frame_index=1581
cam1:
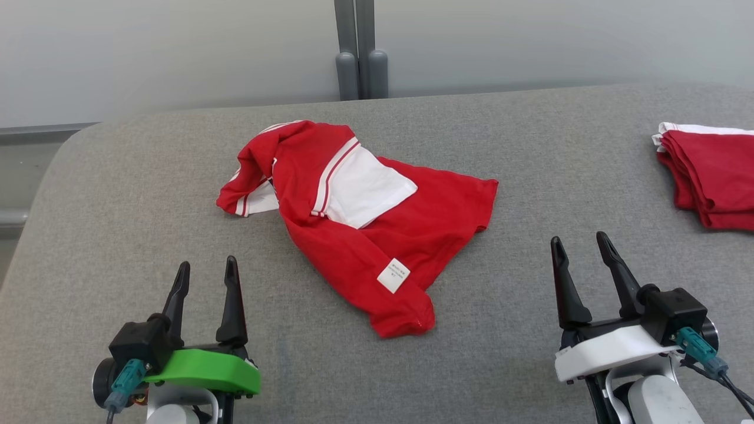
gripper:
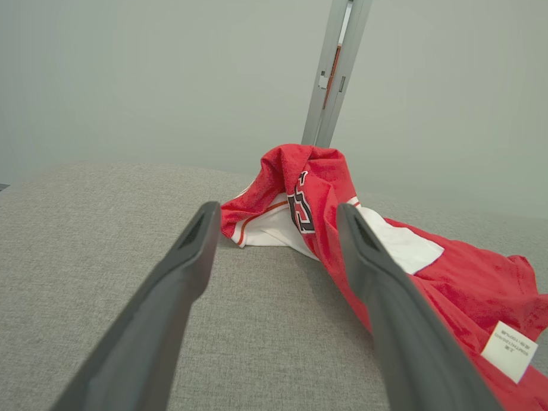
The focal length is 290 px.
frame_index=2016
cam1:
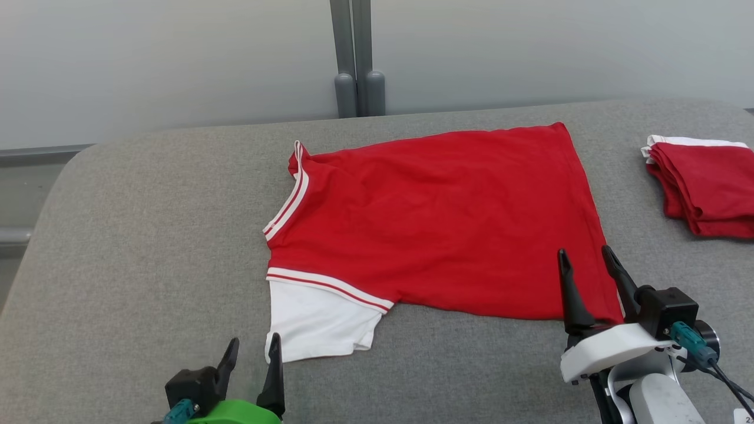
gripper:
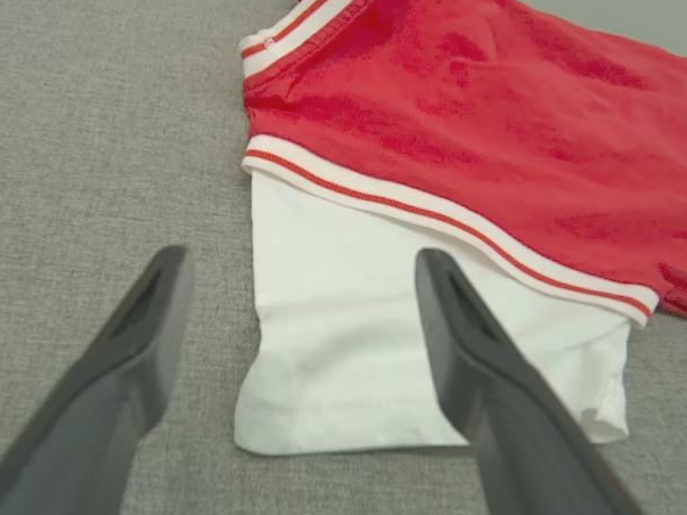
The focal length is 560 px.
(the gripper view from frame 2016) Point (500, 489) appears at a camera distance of 2.9 inches.
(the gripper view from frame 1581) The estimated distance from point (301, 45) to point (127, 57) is 15.3 inches.
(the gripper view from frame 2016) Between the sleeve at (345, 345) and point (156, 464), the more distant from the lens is the sleeve at (345, 345).
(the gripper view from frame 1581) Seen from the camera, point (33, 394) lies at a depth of 6.5 inches.
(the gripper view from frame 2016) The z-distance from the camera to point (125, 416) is 2.9 inches.
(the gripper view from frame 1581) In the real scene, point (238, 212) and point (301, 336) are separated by 4.9 inches, point to point.
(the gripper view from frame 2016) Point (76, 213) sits 7.2 inches from the camera.
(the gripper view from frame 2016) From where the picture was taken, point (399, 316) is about 7.5 inches away.
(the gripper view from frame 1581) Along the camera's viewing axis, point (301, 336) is 8.8 inches out.
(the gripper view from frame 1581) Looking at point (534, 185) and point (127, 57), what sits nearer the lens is point (127, 57).
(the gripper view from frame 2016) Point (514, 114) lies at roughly 10.9 inches from the camera.
